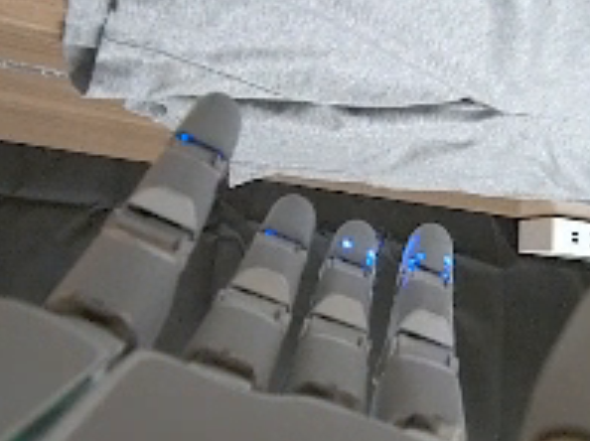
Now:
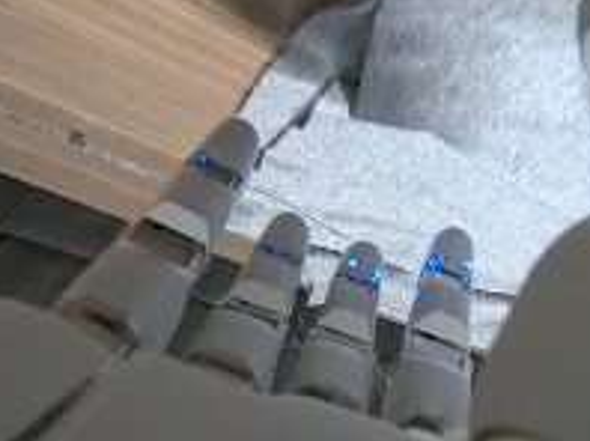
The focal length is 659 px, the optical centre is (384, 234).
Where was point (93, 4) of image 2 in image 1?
out of view
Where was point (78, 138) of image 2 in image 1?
out of view
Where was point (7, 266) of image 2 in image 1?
out of view
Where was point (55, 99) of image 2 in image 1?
out of view
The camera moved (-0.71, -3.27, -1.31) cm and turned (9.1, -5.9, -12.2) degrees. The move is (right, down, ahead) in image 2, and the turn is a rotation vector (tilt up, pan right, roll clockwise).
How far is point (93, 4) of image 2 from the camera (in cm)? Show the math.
In image 1: out of view, so can't triangulate
Estimated depth: about 22.4 cm
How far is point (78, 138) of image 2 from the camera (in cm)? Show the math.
In image 1: out of view, so can't triangulate
Estimated depth: about 40.4 cm
